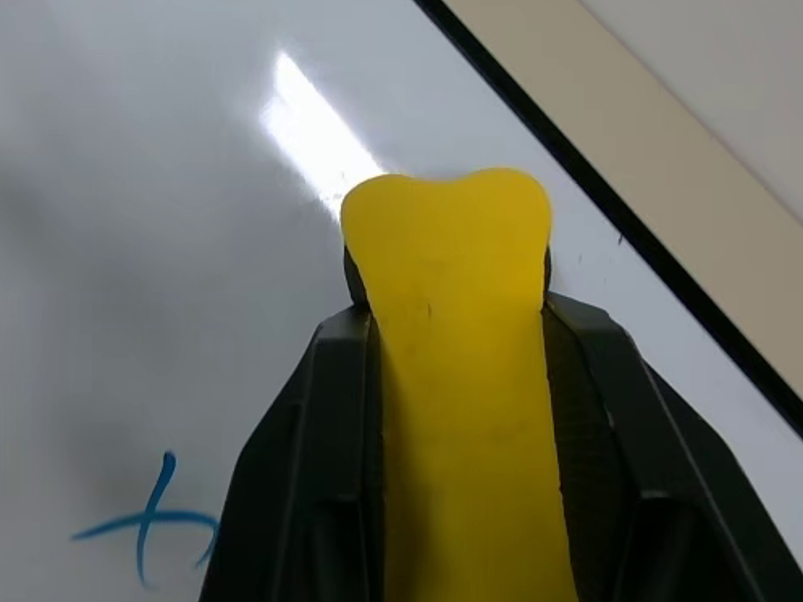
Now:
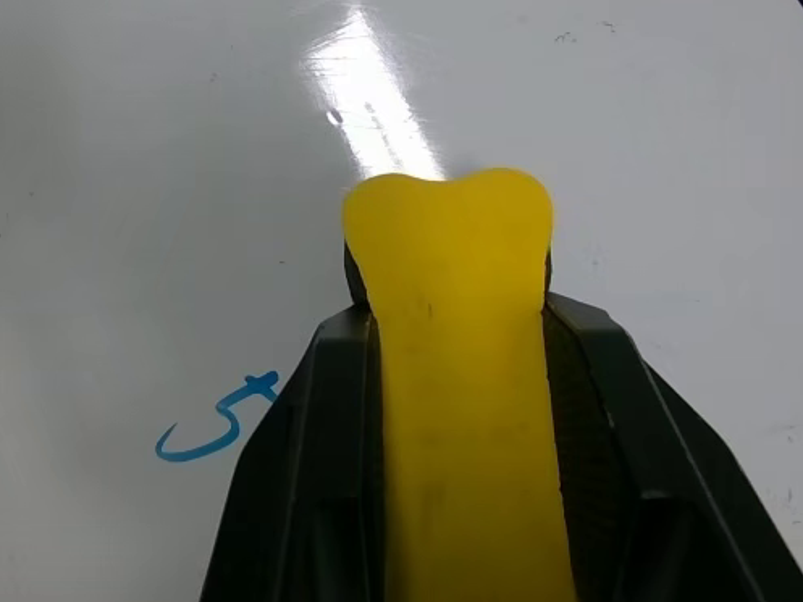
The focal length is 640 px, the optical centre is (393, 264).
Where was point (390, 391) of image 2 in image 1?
moved
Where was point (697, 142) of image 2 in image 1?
hidden
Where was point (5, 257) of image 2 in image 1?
out of view
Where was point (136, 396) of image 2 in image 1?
out of view
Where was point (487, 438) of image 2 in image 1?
moved
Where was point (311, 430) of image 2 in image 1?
on the gripper
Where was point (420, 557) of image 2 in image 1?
moved
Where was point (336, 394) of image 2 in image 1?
on the gripper
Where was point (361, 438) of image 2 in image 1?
on the gripper
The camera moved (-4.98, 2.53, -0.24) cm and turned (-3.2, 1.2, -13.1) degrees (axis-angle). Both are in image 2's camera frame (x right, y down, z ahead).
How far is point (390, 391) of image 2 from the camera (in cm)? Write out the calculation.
In image 1: it moved, so can't triangulate
Estimated depth ≈ 8.7 cm
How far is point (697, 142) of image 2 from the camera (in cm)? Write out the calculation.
In image 1: hidden, so can't triangulate
Estimated depth ≈ 13.5 cm
